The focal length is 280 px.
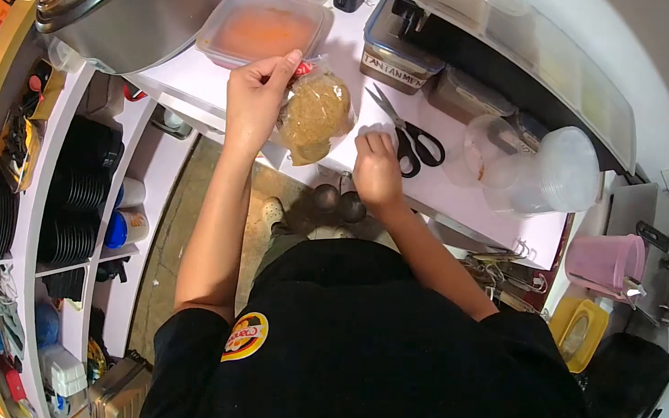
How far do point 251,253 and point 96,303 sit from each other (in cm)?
99.1

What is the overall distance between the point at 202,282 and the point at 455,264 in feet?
1.043

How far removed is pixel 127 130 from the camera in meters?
0.774

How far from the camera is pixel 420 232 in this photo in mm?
366

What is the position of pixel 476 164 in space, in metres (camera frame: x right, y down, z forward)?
(0.258, -0.077, 0.455)

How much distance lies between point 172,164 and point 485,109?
1219 mm

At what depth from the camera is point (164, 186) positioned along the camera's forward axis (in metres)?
1.123

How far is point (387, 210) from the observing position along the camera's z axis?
0.387 meters

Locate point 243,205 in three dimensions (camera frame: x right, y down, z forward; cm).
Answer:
(-10.3, -0.3, 30.6)

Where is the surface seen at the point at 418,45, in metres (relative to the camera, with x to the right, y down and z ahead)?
(0.119, -0.226, 0.328)

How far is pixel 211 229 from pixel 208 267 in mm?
47

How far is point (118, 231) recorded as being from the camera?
903 millimetres

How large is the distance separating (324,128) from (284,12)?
0.826ft

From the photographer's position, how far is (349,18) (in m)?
0.446

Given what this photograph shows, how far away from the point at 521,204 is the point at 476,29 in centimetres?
30.1

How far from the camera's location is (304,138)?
307mm

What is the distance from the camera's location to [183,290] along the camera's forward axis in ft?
0.987

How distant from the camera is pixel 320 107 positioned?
0.285 meters
